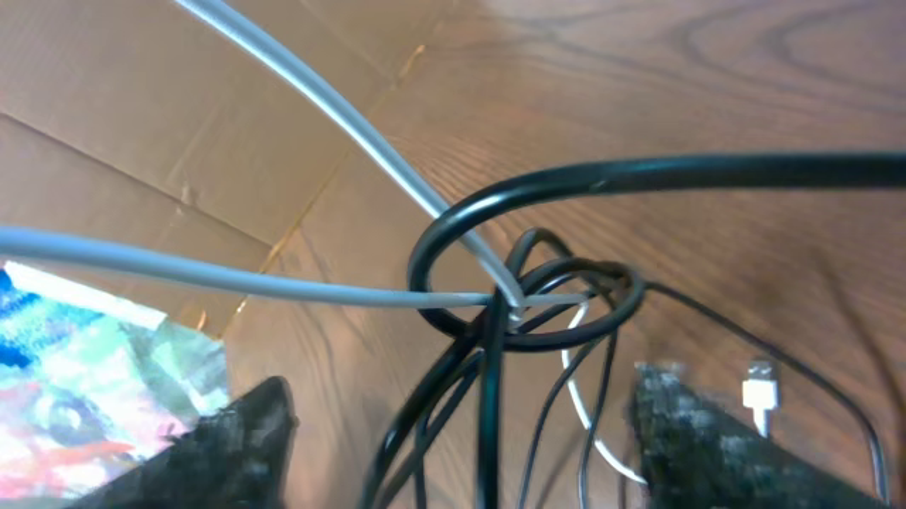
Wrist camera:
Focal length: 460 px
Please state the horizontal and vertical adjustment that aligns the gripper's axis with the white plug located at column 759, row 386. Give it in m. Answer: Go 0.172 meters to the right and 0.102 meters down.
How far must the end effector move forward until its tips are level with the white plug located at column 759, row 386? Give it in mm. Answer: About 129 millimeters along the axis.
